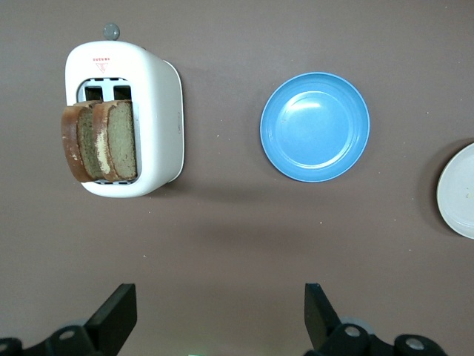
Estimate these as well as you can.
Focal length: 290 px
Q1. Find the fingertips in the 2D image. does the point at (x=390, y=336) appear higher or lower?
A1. Lower.

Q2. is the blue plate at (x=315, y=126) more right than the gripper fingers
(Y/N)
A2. Y.

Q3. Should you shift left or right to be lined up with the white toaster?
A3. Left.

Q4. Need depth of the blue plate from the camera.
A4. 53.9 centimeters.

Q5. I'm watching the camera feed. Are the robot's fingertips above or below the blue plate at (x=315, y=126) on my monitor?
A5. Below.

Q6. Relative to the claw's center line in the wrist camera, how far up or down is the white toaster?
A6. Up 12.9 centimeters.

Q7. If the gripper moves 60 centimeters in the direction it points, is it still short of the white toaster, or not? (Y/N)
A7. N.

